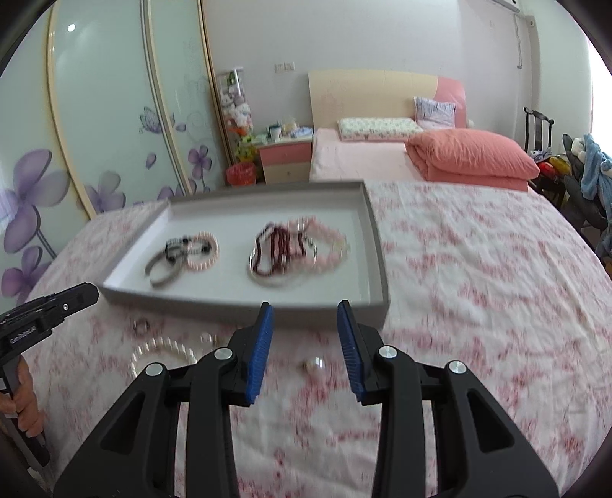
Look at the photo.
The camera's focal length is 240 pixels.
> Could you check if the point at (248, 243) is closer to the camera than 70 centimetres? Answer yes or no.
yes
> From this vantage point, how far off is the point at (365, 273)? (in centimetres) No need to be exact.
22 centimetres
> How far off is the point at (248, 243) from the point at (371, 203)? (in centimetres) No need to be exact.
15 centimetres
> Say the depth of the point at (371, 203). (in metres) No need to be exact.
0.26 metres
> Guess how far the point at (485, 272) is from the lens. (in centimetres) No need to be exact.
20 centimetres
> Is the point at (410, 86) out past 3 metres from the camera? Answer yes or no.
no
